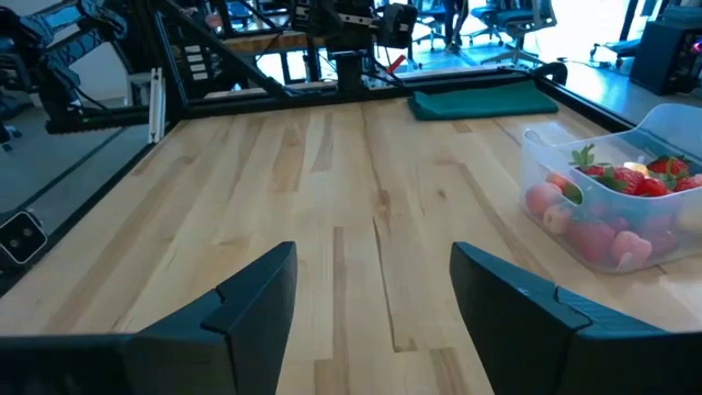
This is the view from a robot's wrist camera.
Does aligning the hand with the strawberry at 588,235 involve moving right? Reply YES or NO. YES
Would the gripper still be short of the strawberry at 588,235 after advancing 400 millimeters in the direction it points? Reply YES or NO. NO
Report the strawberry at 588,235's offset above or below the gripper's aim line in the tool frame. down 84 millimeters
